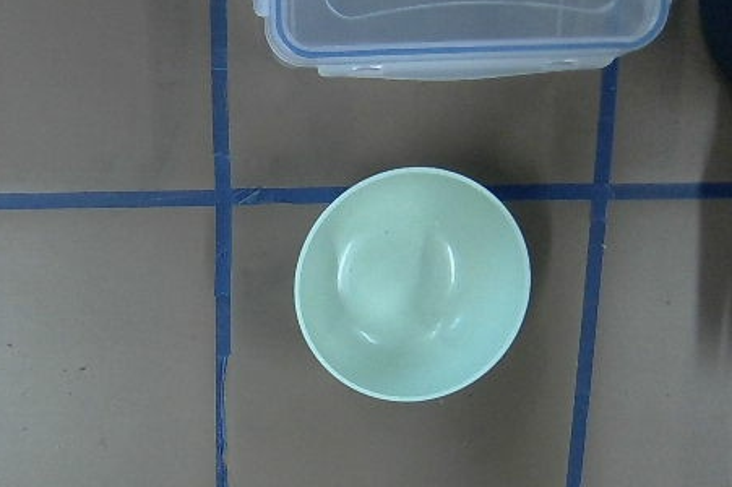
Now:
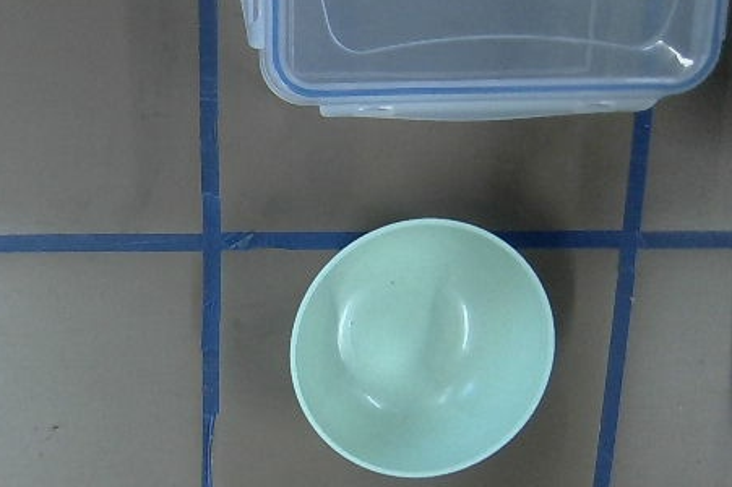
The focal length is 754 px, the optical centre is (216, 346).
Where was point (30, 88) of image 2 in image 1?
[60, 60]
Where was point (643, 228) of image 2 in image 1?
[612, 181]
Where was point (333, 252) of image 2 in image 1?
[330, 202]
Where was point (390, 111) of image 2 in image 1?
[380, 70]
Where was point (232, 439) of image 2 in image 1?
[243, 377]
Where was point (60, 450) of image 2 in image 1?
[88, 389]
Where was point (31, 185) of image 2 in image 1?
[61, 147]
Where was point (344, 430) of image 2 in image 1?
[344, 362]
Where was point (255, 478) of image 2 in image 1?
[264, 413]
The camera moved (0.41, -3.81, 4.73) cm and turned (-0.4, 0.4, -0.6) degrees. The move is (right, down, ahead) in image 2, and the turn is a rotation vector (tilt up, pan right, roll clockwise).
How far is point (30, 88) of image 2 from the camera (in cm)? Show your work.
In image 1: (60, 60)
Lens distortion: small
With the camera's turn undone = (60, 60) rotated by (0.4, -0.4, 0.6) degrees = (57, 52)
Shift in y = 52 − 88 = -36 px
Pixels from centre = 52 − 346 = -294 px
Depth = (focal length × move down − pixels from centre × move ahead) ÷ shift = (754 × (-3.81) − (-294) × 4.73) ÷ (-36) = (-2872.74 − (-1390.62)) ÷ (-36) = -1482.12 ÷ (-36) = 41.2 cm
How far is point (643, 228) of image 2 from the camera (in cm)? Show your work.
In image 1: (612, 181)
Lens distortion: small
With the camera's turn undone = (612, 181) rotated by (0.4, -0.4, 0.6) degrees = (608, 180)
Shift in y = 180 − 228 = -48 px
Pixels from centre = 180 − 346 = -166 px
Depth = (focal length × move down − pixels from centre × move ahead) ÷ shift = (754 × (-3.81) − (-166) × 4.73) ÷ (-48) = (-2872.74 − (-785.18)) ÷ (-48) = -2087.56 ÷ (-48) = 43.5 cm
